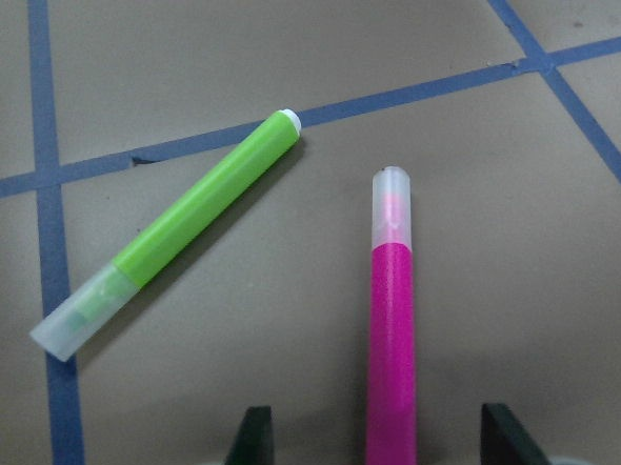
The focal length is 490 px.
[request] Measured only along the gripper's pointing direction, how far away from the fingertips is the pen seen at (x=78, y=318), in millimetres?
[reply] Approx. 14 millimetres.
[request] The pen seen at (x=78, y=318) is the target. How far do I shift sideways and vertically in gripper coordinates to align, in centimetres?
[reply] The alignment correction needed for the pen seen at (x=78, y=318) in gripper coordinates is 10 centimetres left and 3 centimetres up.
